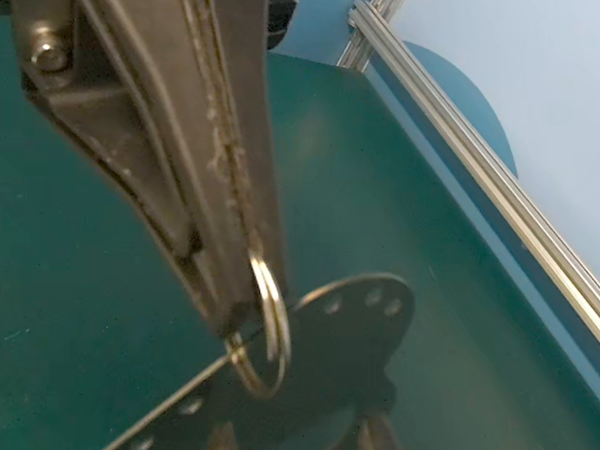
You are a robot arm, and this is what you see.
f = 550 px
nearest pick (the point at (x=501, y=252), the point at (x=61, y=283)) - the point at (x=61, y=283)
nearest pick (the point at (x=263, y=259), the point at (x=31, y=426)) - the point at (x=263, y=259)
nearest pick (the point at (x=432, y=0), the point at (x=495, y=248)) - the point at (x=495, y=248)
the point at (x=61, y=283) distance from the point at (x=252, y=265) - 36.9 centimeters
the point at (x=252, y=265) depth from viewpoint - 8.5 centimeters
the point at (x=501, y=252)–the point at (x=31, y=426) distance - 56.0 centimeters
